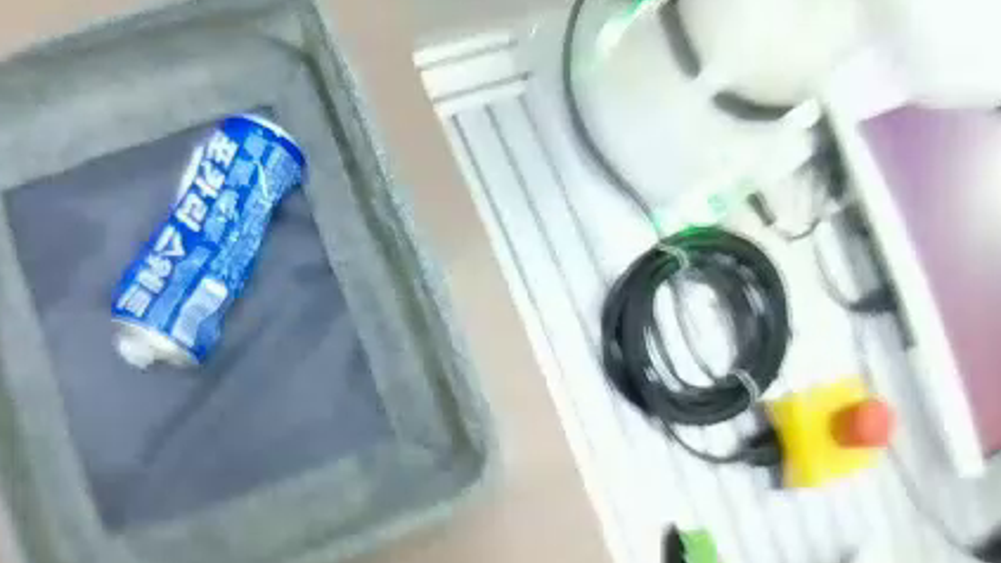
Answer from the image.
the blue can actual length (inches) = 5.5
the blue can span across (inches) = 2.0
